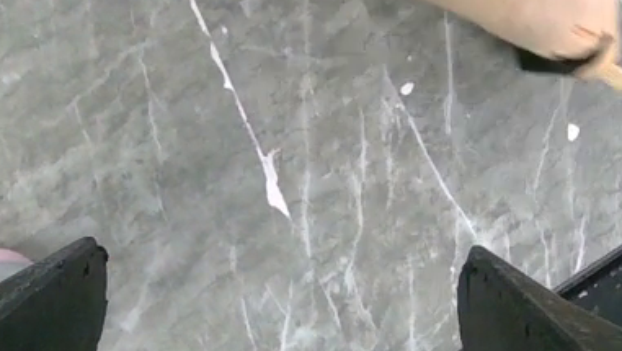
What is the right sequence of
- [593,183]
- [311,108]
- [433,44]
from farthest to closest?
1. [593,183]
2. [433,44]
3. [311,108]

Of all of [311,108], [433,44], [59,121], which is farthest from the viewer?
[433,44]

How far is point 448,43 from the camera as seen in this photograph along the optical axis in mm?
366

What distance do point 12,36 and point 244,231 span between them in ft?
0.423

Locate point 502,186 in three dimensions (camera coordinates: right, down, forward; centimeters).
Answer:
(10.2, 0.6, 37.6)

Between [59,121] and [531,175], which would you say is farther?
[531,175]

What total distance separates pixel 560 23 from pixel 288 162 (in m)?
0.139

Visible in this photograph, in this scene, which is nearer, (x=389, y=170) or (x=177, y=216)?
(x=177, y=216)

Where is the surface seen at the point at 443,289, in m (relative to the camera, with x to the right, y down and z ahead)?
(0.068, 0.058, 0.361)

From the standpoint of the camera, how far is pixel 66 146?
0.297 m

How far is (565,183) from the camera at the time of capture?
39.1cm

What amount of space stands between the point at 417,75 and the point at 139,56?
13.9cm

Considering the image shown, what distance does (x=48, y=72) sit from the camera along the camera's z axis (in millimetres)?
295

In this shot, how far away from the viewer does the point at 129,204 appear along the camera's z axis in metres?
0.306

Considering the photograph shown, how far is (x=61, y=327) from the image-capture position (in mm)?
120

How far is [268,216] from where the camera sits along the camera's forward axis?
328 millimetres

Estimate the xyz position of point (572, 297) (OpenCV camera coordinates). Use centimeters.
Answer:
(14.5, 6.8, 39.1)

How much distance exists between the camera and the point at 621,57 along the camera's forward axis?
40.9 centimetres

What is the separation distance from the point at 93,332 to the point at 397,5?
0.858 feet

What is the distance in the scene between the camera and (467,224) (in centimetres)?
36.8

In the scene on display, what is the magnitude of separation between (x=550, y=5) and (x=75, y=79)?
8.23 inches

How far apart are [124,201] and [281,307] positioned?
0.087 metres
